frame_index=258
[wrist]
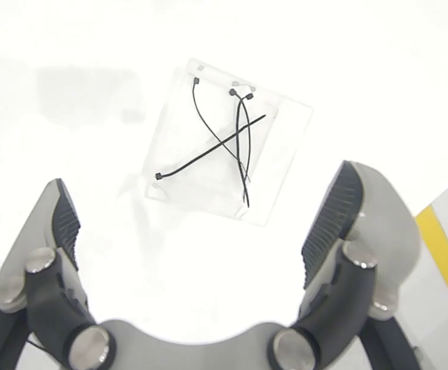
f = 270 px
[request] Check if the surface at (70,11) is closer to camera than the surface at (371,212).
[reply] no
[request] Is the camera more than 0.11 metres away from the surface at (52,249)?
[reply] no
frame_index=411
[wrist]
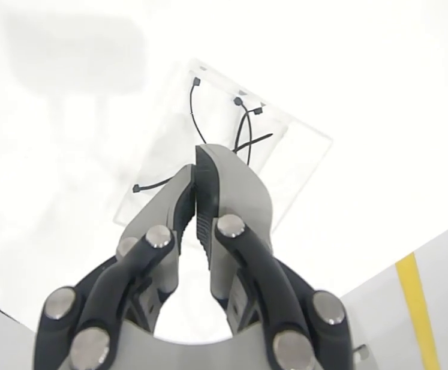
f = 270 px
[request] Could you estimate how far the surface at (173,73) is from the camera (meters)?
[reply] 0.155
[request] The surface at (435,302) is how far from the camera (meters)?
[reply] 1.611
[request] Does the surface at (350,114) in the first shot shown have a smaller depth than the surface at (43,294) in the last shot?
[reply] no
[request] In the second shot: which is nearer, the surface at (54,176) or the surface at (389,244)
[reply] surface at (54,176)
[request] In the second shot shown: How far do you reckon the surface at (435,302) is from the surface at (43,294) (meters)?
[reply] 1.947
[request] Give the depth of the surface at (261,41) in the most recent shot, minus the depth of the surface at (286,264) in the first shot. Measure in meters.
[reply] -0.118
